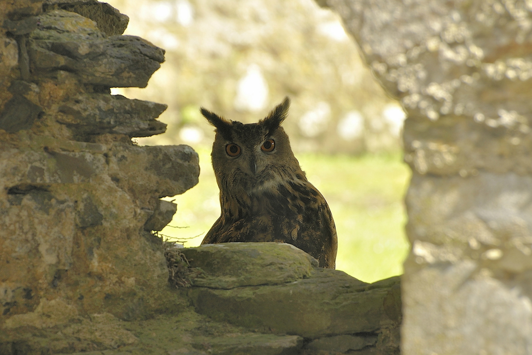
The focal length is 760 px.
Q: What distance separates the eagle owl at pixel (266, 189) from the camera? Answer in a sentence.
A: The depth is 1.69 m.
Q: Let me know the depth of point (249, 205). Answer in a sentence.
A: That's 1.70 m.
Q: The weathered stone block at pixel (289, 298) is how far from the eagle owl at pixel (266, 189)? Tell me briefly.
A: ~0.47 m
Q: Guess how far the weathered stone block at pixel (289, 298) is from the lens. Tell me briefly.
A: 1.26 m or so.
